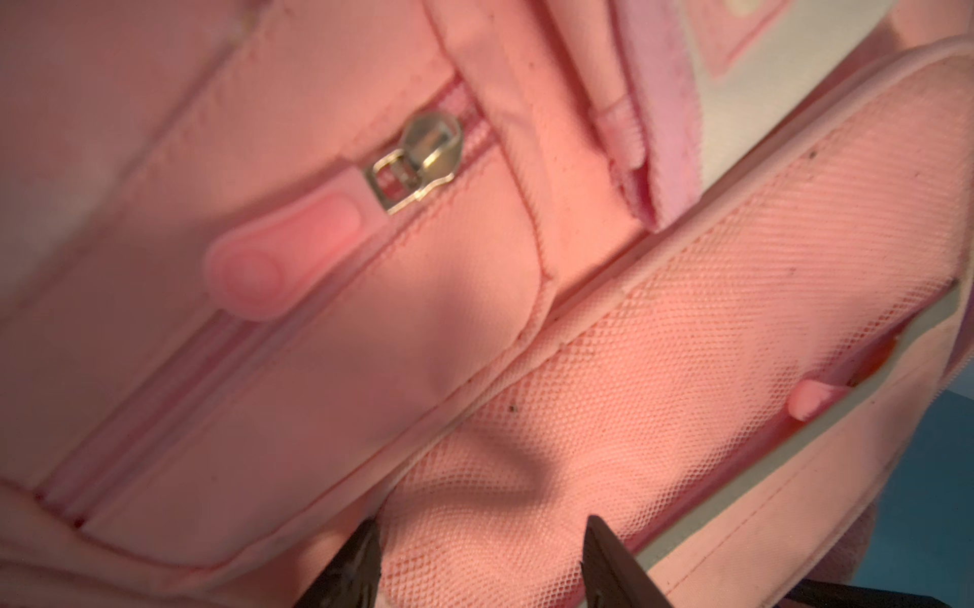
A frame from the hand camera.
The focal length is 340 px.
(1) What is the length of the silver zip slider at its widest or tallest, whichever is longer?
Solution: 1.9 centimeters.
